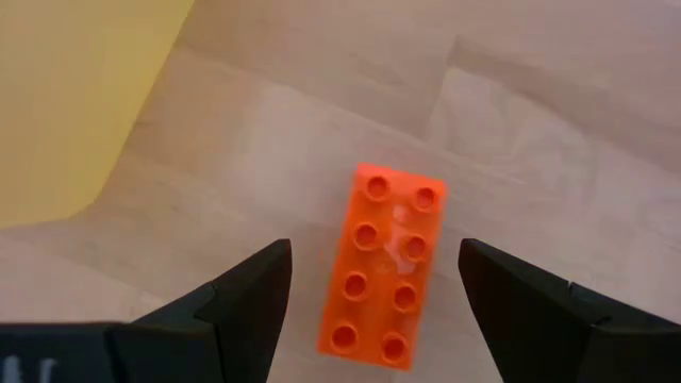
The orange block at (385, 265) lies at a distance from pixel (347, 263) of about 1.2 cm.
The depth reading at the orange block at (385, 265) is 10.6 cm.
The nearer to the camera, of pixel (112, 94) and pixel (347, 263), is pixel (347, 263).
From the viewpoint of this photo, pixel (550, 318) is 6.6 cm away.
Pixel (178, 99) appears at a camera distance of 13.6 cm.
